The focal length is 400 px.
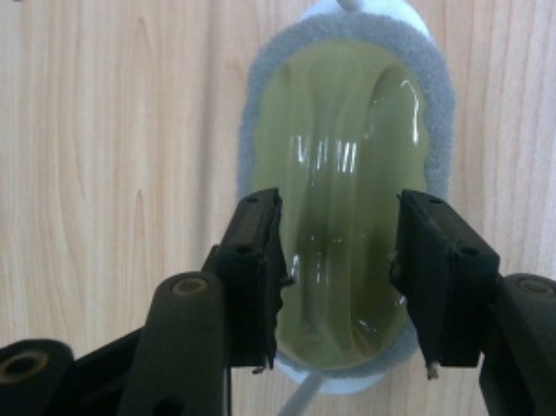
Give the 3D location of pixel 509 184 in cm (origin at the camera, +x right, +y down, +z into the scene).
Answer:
(9.5, -1.0, 15.8)

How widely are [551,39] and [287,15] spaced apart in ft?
0.371

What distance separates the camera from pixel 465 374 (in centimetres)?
17.3

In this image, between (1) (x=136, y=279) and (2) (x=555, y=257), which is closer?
(2) (x=555, y=257)

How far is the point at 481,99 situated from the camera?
6.26 inches

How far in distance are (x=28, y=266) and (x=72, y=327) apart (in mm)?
56

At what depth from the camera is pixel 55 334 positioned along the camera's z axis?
291 millimetres

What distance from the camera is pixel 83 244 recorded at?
26.8cm

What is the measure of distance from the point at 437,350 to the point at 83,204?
0.804 feet

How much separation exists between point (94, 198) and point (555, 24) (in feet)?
0.844

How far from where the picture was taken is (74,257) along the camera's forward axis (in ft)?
0.895

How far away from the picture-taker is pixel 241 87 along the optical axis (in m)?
0.205

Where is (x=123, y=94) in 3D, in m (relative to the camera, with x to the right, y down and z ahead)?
(-0.089, -0.066, 0.238)

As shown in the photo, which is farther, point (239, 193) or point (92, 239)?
point (92, 239)

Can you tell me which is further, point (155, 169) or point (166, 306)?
point (155, 169)

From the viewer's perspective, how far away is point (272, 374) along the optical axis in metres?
0.218

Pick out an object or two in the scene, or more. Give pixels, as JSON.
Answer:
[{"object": "yellow-green sponge", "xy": [340, 129]}]

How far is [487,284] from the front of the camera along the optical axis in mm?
71
